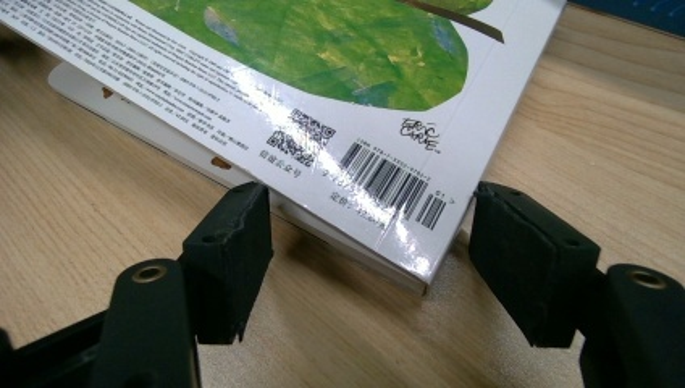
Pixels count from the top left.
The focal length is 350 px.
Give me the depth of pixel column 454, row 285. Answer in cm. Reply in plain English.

The depth of pixel column 454, row 285 is 10.3 centimeters.

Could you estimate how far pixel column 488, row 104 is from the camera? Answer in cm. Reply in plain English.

The distance from the camera to pixel column 488, row 104 is 10.0 centimeters.

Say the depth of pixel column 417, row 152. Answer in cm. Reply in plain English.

Along the camera's viewing axis, pixel column 417, row 152 is 9.3 centimeters out.

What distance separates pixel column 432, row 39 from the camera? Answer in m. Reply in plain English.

The depth of pixel column 432, row 39 is 0.108 meters.

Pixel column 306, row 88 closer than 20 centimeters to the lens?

Yes.

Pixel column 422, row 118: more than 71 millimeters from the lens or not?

Yes.

